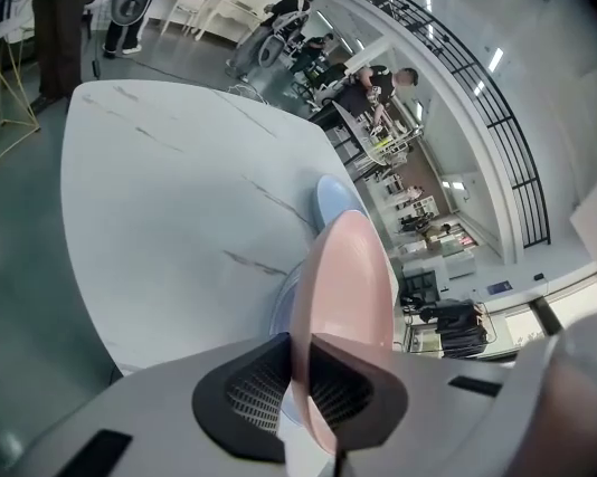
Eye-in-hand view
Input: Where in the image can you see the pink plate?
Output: (347, 279)
